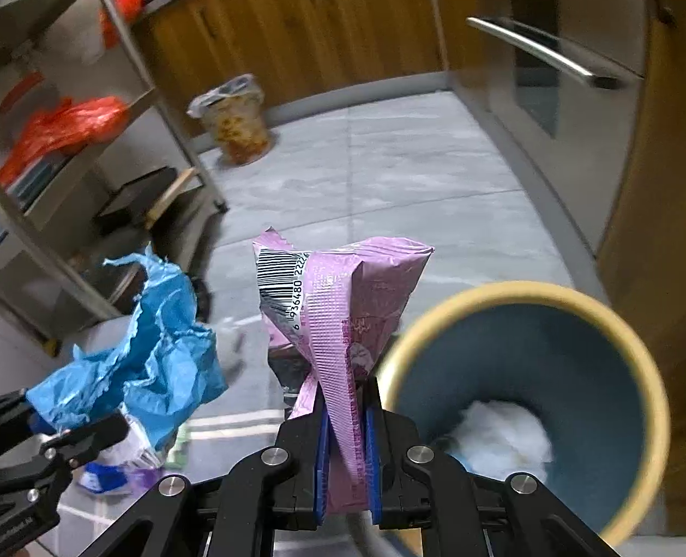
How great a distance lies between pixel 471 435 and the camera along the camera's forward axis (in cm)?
41.9

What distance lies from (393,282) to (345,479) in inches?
2.65

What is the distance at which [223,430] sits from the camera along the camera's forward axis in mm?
301

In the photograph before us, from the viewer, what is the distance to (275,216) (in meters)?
0.920

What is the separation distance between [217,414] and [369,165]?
0.836 meters

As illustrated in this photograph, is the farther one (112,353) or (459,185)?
(459,185)

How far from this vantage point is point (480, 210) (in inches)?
28.81

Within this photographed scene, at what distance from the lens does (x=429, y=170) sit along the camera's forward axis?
2.868 ft

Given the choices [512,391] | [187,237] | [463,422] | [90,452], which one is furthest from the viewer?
[187,237]

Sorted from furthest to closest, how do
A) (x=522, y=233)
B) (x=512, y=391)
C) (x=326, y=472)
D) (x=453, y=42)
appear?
1. (x=453, y=42)
2. (x=522, y=233)
3. (x=512, y=391)
4. (x=326, y=472)

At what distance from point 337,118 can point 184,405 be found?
4.382 ft

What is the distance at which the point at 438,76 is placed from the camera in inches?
46.19

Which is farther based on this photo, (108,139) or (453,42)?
(453,42)

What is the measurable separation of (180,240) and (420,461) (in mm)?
839

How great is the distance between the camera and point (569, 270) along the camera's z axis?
55.8cm

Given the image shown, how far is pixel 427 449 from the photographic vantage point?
7.7 cm

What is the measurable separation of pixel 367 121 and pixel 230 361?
43.17 inches

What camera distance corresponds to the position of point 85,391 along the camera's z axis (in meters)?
0.126

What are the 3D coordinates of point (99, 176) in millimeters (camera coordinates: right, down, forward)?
(-798, -357, 856)

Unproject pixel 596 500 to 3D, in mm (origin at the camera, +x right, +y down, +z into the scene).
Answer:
(238, 200, 191)

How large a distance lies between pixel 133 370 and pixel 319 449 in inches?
5.02

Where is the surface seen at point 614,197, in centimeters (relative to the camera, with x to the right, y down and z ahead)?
(37.6, -12.4, 34.5)

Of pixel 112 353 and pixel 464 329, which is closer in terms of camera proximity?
pixel 112 353
